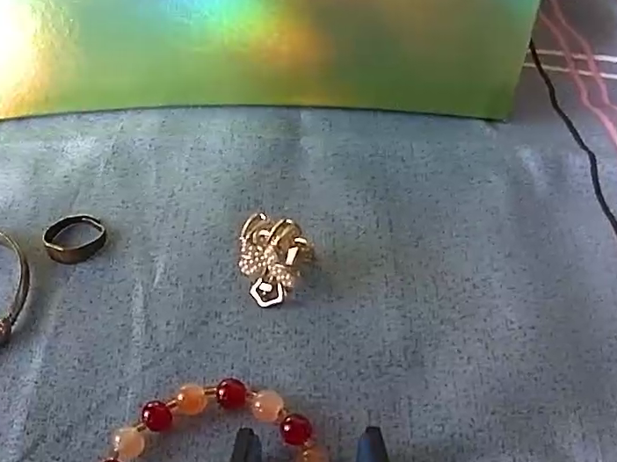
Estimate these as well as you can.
Check whether the width of the brooch near 273,260 is under 5.1 cm. Write 1 for yes and 0 for no.
Answer: 1
Tell me which of the brooch near 273,260 and the green box near 225,36 sits nearer to the lens.
Answer: the brooch
